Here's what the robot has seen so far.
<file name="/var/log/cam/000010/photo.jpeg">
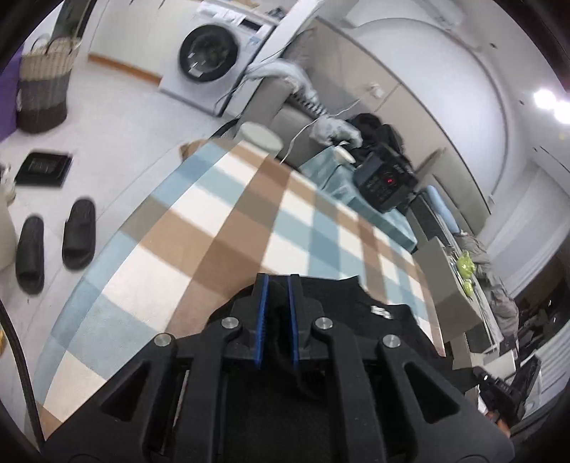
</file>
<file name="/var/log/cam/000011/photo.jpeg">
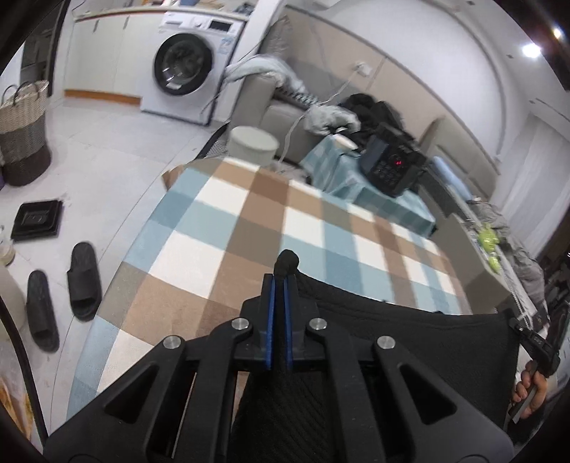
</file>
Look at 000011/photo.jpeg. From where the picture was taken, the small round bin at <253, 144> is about 118.9 cm away.
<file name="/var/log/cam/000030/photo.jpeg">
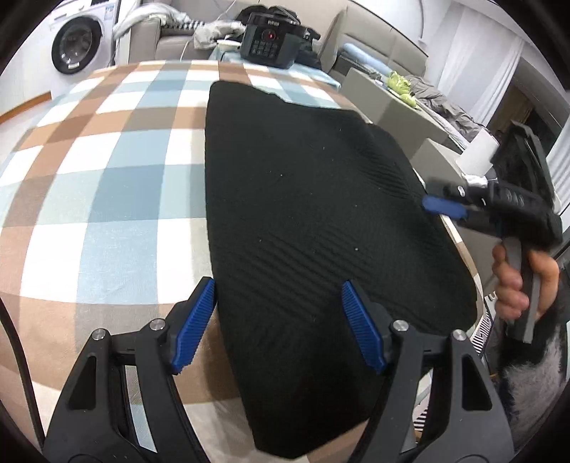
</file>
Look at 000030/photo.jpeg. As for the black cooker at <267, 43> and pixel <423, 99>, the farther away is pixel <423, 99>.
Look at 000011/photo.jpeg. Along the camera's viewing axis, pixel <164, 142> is 128.9 cm out.
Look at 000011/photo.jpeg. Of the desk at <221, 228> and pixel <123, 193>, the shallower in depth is the desk at <221, 228>.
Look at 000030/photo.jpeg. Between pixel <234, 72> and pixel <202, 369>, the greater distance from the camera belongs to pixel <234, 72>.
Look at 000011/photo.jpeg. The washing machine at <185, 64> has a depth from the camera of 119.9 cm.
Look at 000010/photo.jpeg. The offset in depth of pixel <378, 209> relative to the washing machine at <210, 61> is -24.9 cm.
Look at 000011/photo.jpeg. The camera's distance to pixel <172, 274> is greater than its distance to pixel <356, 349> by 14.8 cm.
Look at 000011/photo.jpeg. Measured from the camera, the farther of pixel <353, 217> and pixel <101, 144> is pixel <101, 144>.
